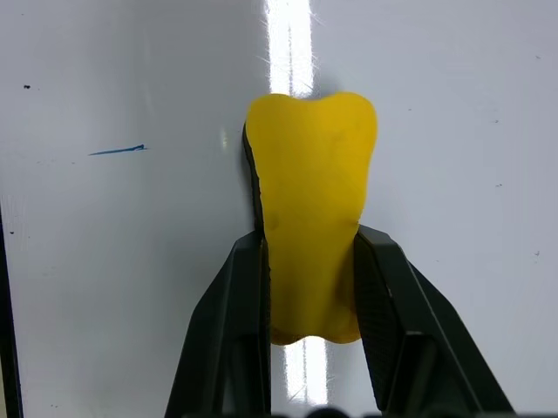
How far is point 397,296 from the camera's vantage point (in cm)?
6.8

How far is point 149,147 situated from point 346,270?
6.6 cm

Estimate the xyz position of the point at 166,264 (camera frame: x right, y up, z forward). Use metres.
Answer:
(-0.033, -0.017, 0.106)

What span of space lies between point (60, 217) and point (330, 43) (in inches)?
3.79

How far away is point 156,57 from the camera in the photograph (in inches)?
3.87

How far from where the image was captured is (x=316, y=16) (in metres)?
0.102

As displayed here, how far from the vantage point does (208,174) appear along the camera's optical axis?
10.4 centimetres

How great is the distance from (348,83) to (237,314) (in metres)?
0.077

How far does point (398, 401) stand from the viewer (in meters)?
0.069

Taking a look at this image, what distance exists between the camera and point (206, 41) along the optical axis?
9.9 cm

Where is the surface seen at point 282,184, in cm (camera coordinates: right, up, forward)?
(0.2, 0.6, 8.6)

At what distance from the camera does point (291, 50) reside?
0.336 ft

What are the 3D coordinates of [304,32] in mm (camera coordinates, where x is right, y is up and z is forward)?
(9, 53, 102)

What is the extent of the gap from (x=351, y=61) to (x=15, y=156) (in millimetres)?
103

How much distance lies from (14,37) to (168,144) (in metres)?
0.049

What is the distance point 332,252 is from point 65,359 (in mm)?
92

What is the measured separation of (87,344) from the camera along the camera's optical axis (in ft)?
0.355

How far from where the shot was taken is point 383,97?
4.23 inches
